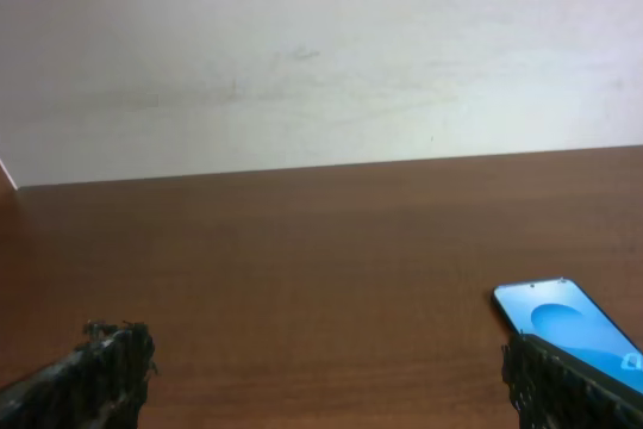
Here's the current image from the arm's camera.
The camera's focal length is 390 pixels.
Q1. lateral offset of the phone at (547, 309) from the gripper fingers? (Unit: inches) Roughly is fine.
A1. right by 7 in

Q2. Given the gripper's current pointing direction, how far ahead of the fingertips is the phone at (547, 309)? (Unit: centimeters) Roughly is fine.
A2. about 18 cm

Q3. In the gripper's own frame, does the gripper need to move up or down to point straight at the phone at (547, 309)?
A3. down

